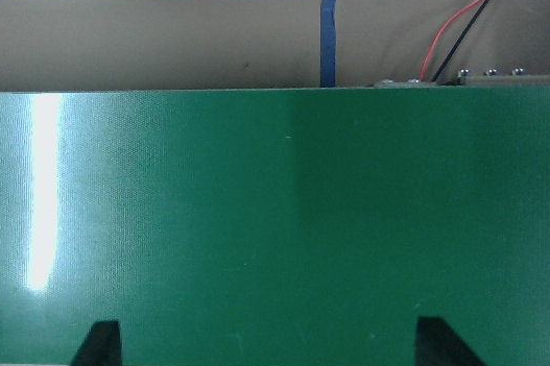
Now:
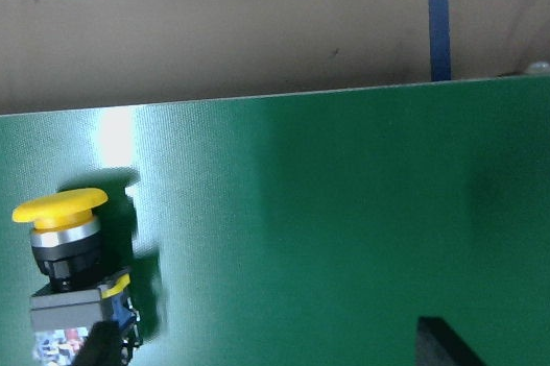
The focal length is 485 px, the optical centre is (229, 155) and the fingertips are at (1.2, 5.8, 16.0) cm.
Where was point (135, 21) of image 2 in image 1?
[80, 27]
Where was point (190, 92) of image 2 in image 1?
[127, 89]
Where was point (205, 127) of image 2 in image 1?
[139, 114]
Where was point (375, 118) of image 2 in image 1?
[282, 113]
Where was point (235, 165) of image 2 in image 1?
[169, 148]
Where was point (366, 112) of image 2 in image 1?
[276, 108]
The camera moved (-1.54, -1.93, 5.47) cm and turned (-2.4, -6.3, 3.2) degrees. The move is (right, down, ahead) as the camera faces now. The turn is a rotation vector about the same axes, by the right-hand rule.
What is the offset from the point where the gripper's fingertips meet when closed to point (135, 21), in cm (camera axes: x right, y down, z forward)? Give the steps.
In image 1: (80, 27)
Lens distortion: small
With the camera's turn undone = (80, 27) rotated by (2.4, 6.3, -3.2) degrees = (128, 16)
Disparity in x = 128 - 135 = -7 px, too small to triangulate
Depth by eye ~ 29.0 cm
Right of the camera = (x - centre x) * depth / focal length = (135 - 229) * 29.0 / 485 = -5.6 cm
Down from the camera = (y - centre y) * depth / focal length = (21 - 155) * 29.0 / 485 = -8.0 cm
Offset = (right, down, depth) - fingertips = (-5.6, -8.0, 29.0) - (1.2, 5.8, 16.0) = (-6.8, -13.8, 13.0) cm
Between the fingers? no
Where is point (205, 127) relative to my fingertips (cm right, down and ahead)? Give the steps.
In image 1: (139, 114)
Lens distortion: small
With the camera's turn undone = (139, 114) rotated by (2.4, 6.3, -3.2) degrees = (190, 98)
Disparity in y = 98 - 127 = -29 px
Pixels from centre = 98 - 155 = -57 px
Depth = (focal length * move down - pixels from centre * move ahead) / disparity = (485 * (-1.93) - (-57) * 5.47) / (-29) = (-936.05 - (-311.79)) / (-29) = -624.26 / (-29) = 21.5 cm
Right of the camera = (x - centre x) * depth / focal length = (205 - 229) * 21.5 / 485 = -1.1 cm
Down from the camera = (y - centre y) * depth / focal length = (127 - 155) * 21.5 / 485 = -1.2 cm
Offset = (right, down, depth) - fingertips = (-1.1, -1.2, 21.5) - (1.2, 5.8, 16.0) = (-2.3, -7.0, 5.5) cm
Between the fingers? no
